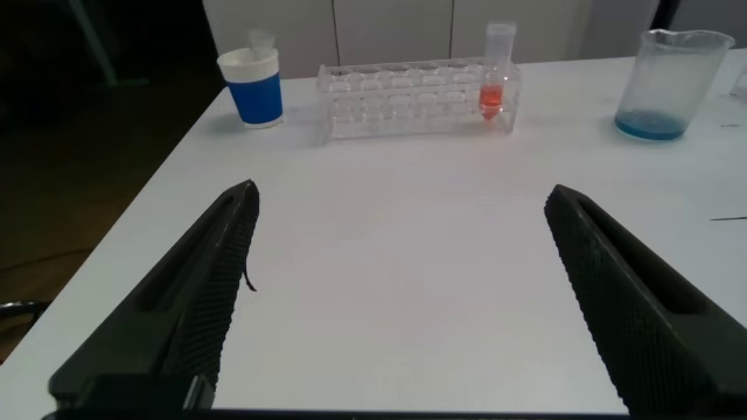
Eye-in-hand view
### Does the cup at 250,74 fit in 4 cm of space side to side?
nope

